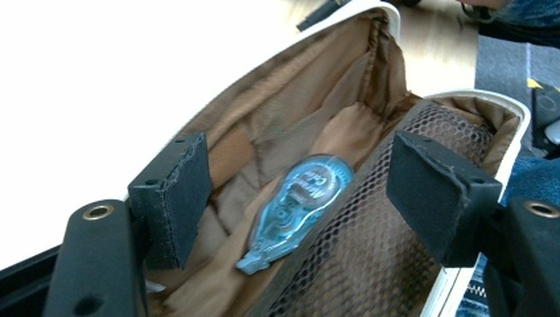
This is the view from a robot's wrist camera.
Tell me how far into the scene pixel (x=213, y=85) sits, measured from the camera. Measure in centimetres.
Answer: 24.6
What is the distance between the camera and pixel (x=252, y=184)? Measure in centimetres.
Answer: 17.4
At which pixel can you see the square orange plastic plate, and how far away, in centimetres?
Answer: not found
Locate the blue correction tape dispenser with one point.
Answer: (x=297, y=204)
